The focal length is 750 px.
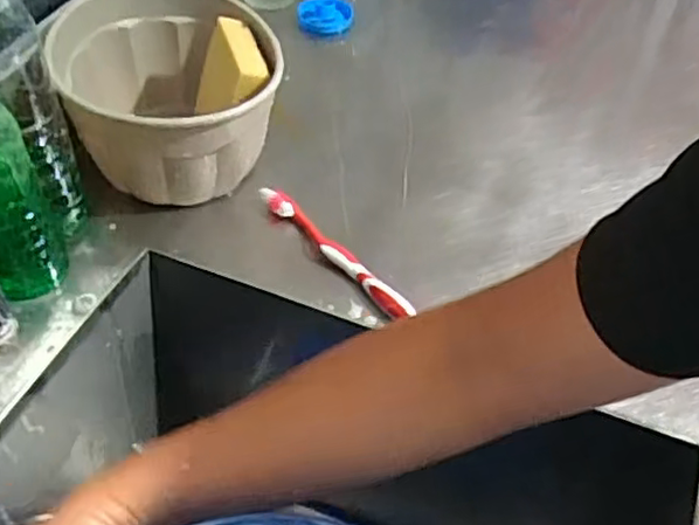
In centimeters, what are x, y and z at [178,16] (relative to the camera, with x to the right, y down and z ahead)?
(-14.2, -20.3, 64.0)

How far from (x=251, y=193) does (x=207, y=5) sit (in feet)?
0.53

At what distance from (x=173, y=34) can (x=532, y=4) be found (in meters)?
0.70

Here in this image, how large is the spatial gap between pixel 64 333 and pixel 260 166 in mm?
203

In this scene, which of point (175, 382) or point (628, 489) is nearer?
point (628, 489)

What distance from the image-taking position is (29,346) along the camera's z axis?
0.54m

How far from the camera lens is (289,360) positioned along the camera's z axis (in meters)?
0.80

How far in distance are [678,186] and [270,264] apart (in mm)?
330

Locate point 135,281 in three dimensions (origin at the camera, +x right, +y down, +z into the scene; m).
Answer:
(-0.167, 0.015, 0.591)

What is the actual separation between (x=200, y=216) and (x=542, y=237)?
10.92 inches

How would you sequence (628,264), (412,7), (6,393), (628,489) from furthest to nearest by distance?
(412,7) > (628,489) > (6,393) > (628,264)

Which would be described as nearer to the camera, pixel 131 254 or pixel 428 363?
pixel 428 363

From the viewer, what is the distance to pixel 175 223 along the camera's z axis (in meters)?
0.61

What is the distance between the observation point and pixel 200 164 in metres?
0.56

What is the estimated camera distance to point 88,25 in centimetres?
61.7

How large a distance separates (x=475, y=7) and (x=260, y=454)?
86.8cm

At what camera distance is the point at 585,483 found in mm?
599

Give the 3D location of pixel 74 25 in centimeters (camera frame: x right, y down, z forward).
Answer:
(-21.4, -18.4, 60.4)

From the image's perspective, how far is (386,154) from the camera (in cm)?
66.0

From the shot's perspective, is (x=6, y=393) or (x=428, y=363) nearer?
(x=428, y=363)

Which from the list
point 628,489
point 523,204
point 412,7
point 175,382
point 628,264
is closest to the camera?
point 628,264

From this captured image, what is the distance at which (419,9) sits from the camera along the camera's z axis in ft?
3.34

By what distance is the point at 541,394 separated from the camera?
0.38m
